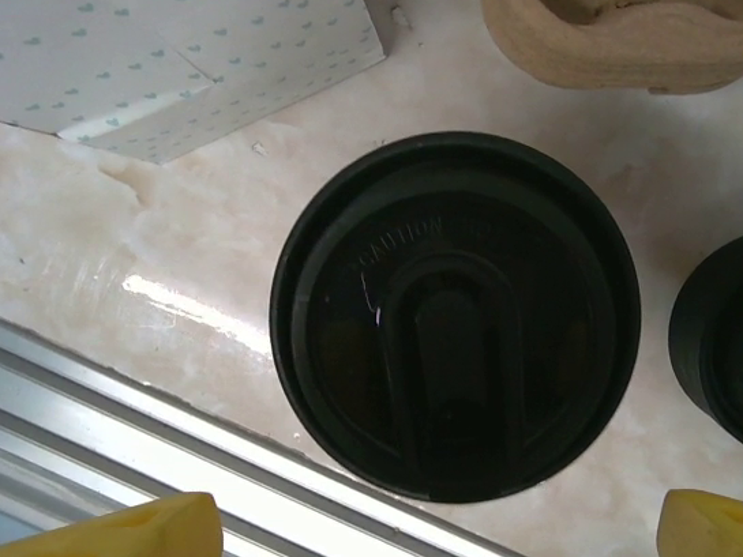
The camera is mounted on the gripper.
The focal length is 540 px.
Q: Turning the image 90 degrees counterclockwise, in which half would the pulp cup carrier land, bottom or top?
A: top
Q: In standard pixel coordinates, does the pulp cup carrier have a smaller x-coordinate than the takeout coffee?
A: no
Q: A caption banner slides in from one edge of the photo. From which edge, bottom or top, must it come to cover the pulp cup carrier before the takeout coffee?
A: top
